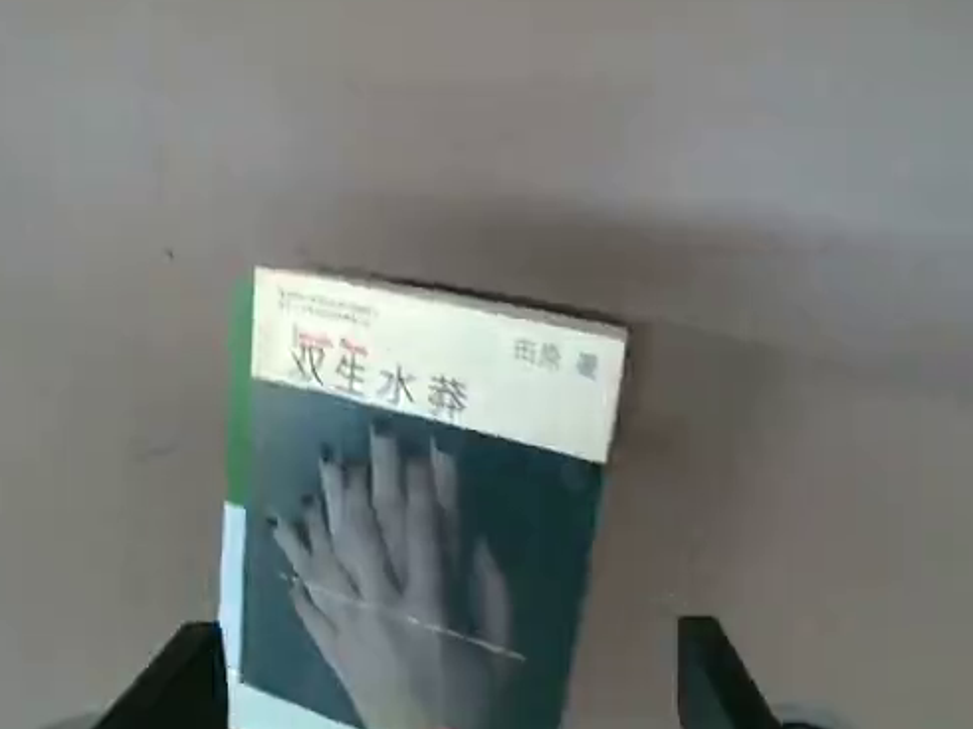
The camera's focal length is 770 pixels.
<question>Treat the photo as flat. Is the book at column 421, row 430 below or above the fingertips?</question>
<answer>above</answer>
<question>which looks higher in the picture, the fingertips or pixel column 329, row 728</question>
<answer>the fingertips</answer>
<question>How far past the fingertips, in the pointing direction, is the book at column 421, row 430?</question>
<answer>16.9 cm</answer>
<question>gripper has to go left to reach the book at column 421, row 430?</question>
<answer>yes</answer>
